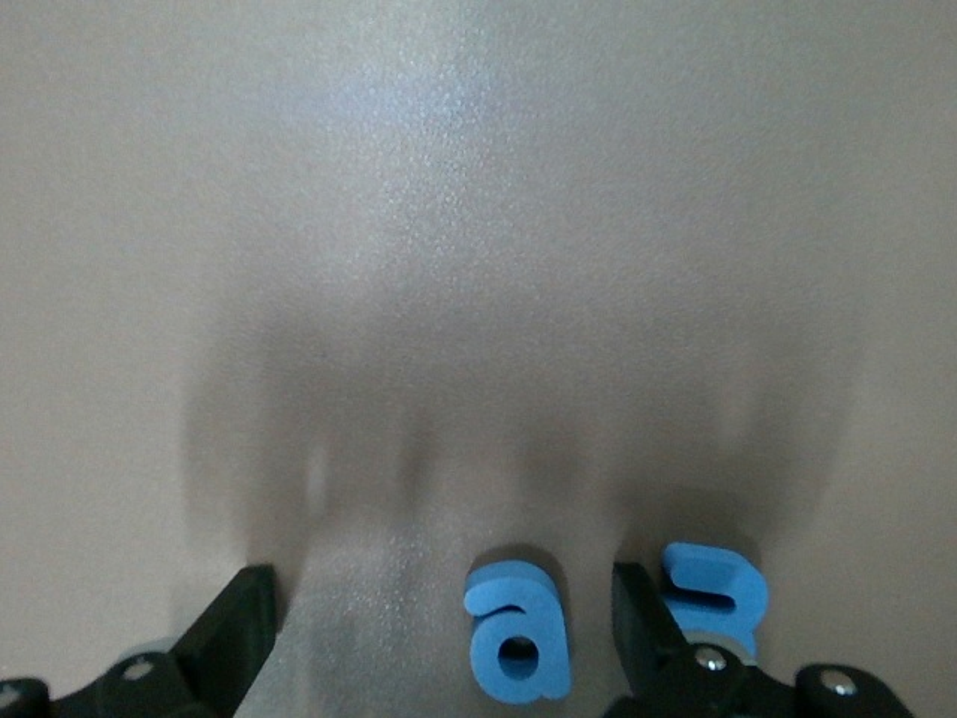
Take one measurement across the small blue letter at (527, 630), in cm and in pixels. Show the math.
True size ≈ 2.2 cm
Endpoints: (472, 637), (564, 626)
Size in the image = √((564 − 472)² + (637 − 626)²) = 93 px
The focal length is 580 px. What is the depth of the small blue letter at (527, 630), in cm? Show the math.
Depth = focal length × true size / size in the image = 580 × 2.2 / 93 = 13.7 cm
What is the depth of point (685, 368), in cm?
13.9
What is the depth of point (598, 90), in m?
0.13
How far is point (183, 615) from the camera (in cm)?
14.9
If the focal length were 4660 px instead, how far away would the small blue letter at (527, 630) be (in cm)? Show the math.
Depth = focal length × true size / size in the image = 4660 × 2.2 / 93 = 110.2 cm
